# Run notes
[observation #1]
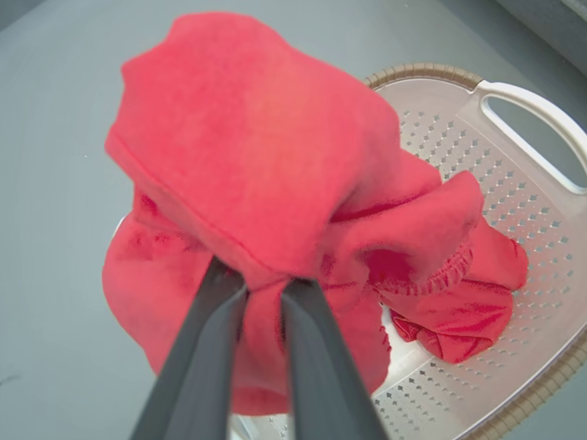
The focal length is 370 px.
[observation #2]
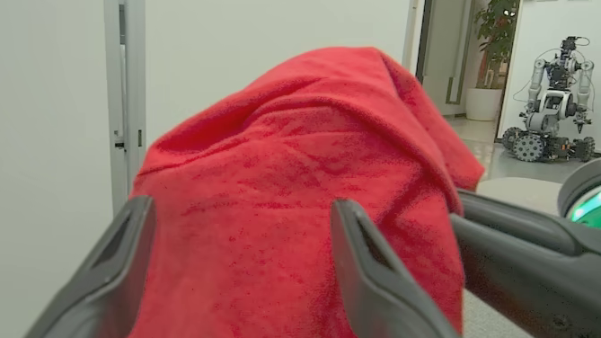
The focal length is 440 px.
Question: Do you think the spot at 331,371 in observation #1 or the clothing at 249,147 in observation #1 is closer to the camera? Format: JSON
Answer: {"result": "spot at 331,371 in observation #1"}

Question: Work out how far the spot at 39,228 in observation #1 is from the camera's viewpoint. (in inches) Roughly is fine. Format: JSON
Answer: {"result_in": 18}

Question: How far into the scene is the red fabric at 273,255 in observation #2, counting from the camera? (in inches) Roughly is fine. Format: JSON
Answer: {"result_in": 4}

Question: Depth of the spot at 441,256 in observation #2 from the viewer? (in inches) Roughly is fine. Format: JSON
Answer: {"result_in": 4}

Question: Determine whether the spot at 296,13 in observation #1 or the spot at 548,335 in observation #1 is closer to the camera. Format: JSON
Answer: {"result": "spot at 548,335 in observation #1"}

